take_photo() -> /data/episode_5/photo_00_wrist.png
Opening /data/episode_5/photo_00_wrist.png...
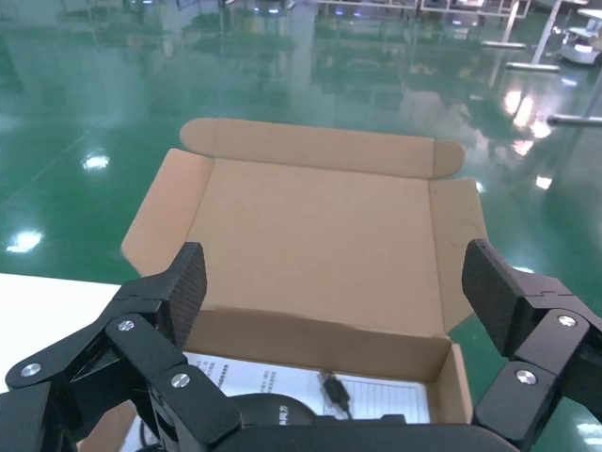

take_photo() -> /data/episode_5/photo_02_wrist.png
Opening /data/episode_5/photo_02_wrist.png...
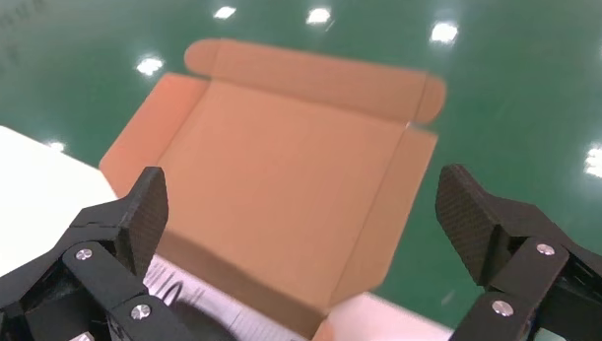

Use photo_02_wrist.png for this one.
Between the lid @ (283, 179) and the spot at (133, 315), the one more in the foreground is the spot at (133, 315).
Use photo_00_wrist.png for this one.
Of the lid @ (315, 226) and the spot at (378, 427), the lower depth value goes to the spot at (378, 427).
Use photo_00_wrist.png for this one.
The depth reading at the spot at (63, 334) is 38.2 centimeters.
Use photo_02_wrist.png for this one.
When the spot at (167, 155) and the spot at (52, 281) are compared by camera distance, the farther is the spot at (167, 155).
